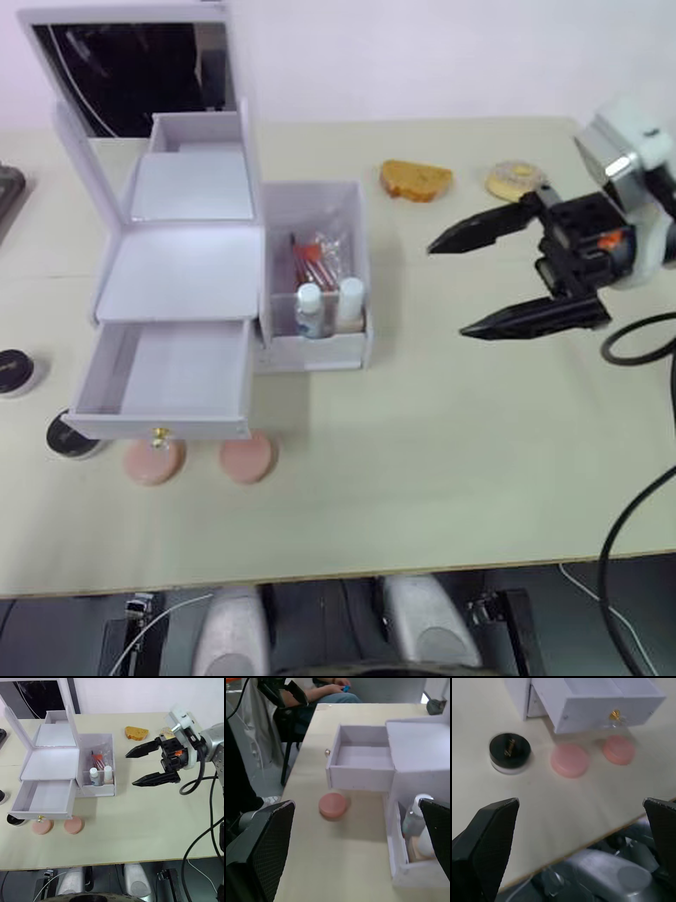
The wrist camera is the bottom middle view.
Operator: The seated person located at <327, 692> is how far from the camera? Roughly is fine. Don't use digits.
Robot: One hundred five centimetres
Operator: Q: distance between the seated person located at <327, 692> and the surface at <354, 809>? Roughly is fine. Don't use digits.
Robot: Ninety-one centimetres
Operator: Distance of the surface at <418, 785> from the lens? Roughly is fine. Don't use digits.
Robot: Twenty-seven centimetres
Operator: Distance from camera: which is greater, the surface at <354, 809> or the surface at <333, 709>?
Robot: The surface at <333, 709>
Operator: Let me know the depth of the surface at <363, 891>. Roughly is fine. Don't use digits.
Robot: Twenty-six centimetres
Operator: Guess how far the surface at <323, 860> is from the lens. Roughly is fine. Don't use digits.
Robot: Thirty centimetres
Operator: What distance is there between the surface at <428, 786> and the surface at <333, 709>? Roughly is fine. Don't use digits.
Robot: Fifty-five centimetres
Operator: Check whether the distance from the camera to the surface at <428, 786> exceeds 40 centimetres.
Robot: No
